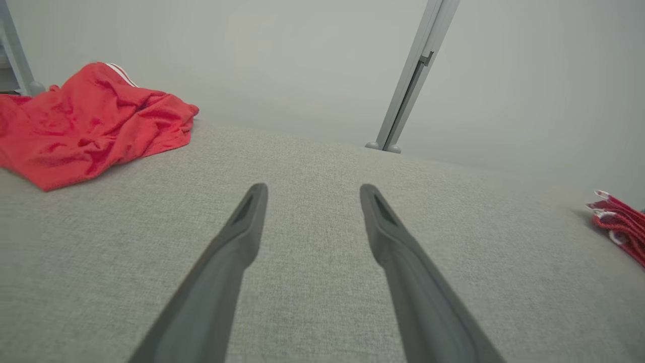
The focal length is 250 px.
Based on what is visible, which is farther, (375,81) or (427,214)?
(375,81)

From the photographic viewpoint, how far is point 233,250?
2.83 inches

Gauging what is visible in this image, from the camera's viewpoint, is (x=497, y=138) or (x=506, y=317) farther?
(x=497, y=138)

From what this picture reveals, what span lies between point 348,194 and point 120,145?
9.90 inches

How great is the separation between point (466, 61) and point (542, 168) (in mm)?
457

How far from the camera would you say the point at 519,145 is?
2.322 ft

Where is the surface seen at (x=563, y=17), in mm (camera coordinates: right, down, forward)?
(550, -358, 519)

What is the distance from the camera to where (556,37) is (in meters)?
0.542

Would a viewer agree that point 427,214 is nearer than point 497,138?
Yes

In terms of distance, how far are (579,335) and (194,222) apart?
346 millimetres

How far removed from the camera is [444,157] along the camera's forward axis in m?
0.739

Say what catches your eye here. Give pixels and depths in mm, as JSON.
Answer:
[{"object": "crumpled garment", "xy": [85, 131], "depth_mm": 280}]

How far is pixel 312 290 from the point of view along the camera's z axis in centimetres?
18.7

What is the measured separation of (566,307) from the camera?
0.703 ft

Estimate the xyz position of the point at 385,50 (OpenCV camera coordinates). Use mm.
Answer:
(152, -294, 573)

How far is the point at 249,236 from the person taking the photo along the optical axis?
79 millimetres

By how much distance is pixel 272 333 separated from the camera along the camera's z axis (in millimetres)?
159

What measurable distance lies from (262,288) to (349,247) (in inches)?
3.28
